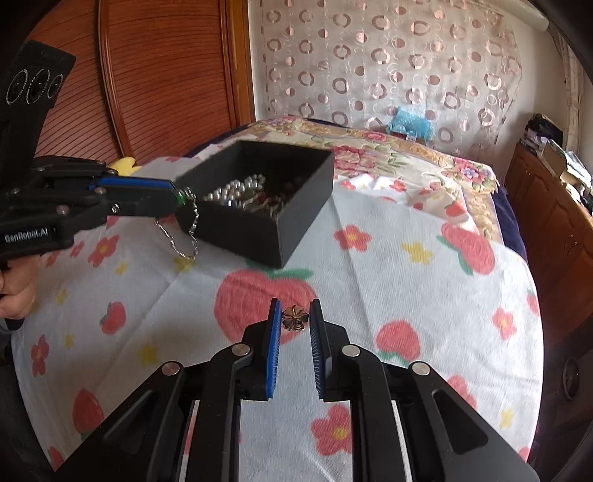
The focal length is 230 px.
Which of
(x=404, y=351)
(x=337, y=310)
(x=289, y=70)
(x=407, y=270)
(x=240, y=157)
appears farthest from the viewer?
(x=289, y=70)

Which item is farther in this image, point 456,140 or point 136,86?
point 456,140

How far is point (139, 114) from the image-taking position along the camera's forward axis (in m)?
0.657

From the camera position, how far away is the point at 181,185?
205mm

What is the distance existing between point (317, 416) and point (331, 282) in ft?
0.338

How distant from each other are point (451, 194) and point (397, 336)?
0.899 m

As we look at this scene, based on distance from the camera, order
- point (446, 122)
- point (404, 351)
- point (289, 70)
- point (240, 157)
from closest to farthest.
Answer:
point (404, 351)
point (240, 157)
point (446, 122)
point (289, 70)

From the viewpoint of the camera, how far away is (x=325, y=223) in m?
0.228

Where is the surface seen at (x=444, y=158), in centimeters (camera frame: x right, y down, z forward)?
(79.8, -48.9, 96.1)

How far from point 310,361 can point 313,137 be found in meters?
1.220

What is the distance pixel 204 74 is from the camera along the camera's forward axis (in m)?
0.845

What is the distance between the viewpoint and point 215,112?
1.046m

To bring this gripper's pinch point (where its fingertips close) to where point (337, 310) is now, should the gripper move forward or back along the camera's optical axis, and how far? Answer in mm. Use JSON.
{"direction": "forward", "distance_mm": 33}

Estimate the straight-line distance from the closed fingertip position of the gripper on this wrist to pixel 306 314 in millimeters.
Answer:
34

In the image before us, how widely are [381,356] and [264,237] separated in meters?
0.119

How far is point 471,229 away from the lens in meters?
0.464

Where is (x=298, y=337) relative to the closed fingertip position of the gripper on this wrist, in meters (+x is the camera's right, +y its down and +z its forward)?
(0.001, 0.024, 0.020)

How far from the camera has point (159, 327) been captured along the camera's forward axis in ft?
0.500

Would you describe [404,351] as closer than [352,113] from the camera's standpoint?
Yes

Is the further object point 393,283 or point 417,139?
point 417,139

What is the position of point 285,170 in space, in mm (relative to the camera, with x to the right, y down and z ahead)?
(-12, -93, 258)

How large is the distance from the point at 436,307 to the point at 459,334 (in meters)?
0.032

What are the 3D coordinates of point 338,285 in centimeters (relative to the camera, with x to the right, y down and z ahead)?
(3.4, 2.8, 17.7)

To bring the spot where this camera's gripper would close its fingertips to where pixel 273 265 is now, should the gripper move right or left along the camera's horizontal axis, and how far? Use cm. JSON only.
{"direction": "left", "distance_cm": 1.9}

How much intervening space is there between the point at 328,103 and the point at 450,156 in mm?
1233

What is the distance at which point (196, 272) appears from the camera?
0.625ft

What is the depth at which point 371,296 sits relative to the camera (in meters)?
0.169
